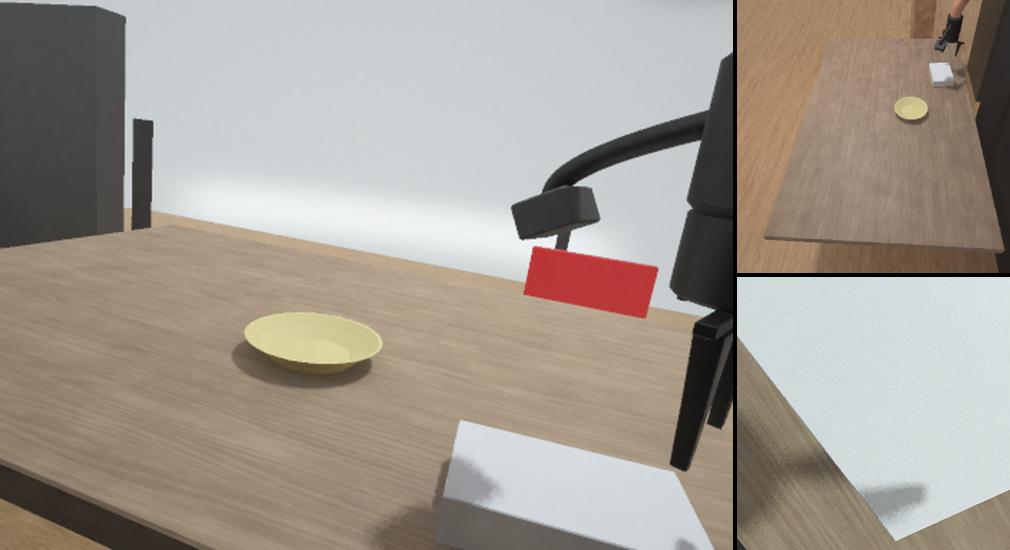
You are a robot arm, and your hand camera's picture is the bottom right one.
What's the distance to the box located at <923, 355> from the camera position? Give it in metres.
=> Approx. 0.157 m.
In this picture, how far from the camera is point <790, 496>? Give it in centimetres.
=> Approx. 22.5 cm.
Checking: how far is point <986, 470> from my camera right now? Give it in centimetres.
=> Approx. 17.3 cm.
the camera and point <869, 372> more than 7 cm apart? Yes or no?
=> Yes.
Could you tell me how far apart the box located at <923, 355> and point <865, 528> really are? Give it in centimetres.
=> Approx. 10.0 cm.
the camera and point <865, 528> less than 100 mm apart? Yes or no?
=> No.
